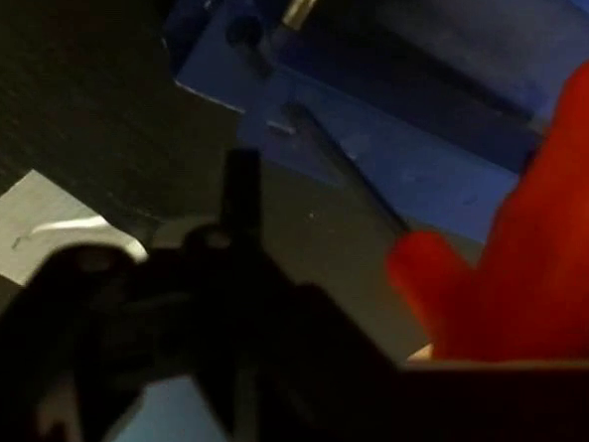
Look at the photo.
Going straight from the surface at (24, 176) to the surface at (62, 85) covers 4.1 centimetres.
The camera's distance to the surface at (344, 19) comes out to 23.2 centimetres.
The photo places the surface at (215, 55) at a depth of 20.2 centimetres.
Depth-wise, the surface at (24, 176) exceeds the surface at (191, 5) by 4.9 centimetres.
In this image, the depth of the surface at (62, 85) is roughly 24.0 centimetres.
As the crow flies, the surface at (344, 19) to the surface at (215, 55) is 5.2 centimetres.
